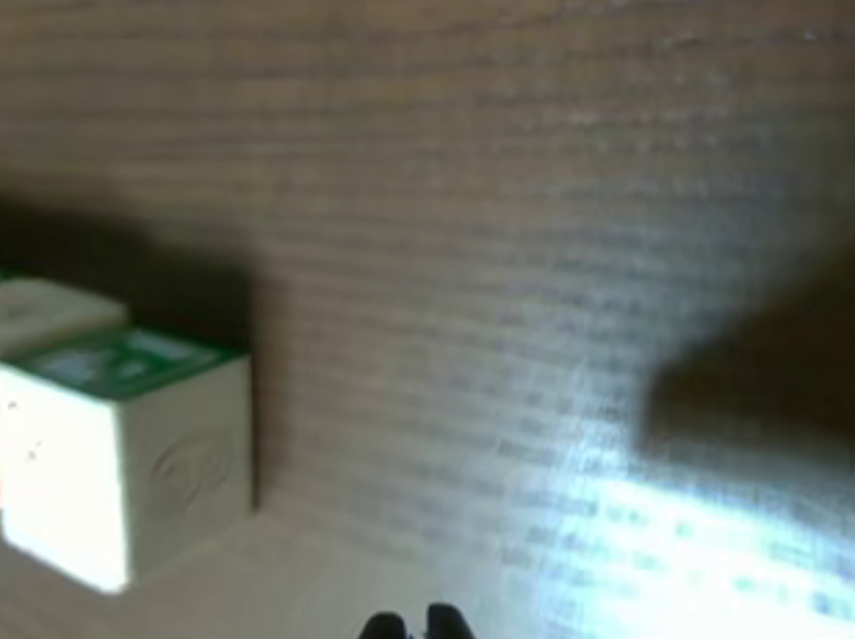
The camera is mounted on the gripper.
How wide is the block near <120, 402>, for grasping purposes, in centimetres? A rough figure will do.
I'd estimate 4 cm.
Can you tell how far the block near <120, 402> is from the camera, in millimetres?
Roughly 127 mm from the viewpoint.
